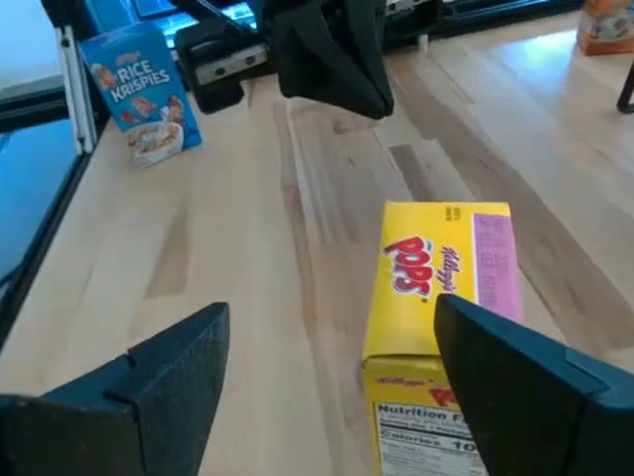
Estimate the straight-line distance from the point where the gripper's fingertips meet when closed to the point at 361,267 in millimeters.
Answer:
193

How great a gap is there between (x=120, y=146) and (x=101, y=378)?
482 mm

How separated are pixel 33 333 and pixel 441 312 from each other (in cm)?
30.6

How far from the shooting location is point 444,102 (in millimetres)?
449

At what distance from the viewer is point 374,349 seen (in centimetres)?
12.2

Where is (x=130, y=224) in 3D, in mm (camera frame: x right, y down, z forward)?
(-168, -12, 371)

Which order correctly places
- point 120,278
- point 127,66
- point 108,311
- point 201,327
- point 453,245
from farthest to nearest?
point 127,66 → point 120,278 → point 108,311 → point 453,245 → point 201,327

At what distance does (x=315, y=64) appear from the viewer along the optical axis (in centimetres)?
25.5

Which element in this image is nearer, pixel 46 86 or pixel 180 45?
pixel 180 45

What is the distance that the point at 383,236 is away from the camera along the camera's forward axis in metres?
0.151

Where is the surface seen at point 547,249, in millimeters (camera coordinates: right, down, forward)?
(152, 8, 292)

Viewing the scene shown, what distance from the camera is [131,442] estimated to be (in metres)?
0.056

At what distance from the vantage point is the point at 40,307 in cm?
31.1

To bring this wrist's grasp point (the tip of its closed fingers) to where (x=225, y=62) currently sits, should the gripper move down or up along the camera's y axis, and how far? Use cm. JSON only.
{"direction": "up", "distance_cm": 12.5}

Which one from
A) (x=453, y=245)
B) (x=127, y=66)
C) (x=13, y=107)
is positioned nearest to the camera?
(x=453, y=245)

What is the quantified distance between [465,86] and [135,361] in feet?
1.563

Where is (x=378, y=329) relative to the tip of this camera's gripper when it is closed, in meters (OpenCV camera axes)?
(0.014, 0.008, 0.015)

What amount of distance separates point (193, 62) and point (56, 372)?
21.6 cm

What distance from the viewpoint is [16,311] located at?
0.311 metres

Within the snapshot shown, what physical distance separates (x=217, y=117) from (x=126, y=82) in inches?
5.08

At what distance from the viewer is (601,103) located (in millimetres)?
408

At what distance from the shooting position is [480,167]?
0.364 meters

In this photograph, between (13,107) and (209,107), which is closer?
(209,107)

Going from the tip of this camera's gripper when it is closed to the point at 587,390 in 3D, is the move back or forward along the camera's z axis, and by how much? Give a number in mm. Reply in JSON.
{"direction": "back", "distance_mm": 47}

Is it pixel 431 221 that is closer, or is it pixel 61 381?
pixel 431 221

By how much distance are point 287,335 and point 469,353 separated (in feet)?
0.621

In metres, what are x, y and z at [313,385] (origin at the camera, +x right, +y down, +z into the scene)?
(-0.002, 0.083, 0.241)
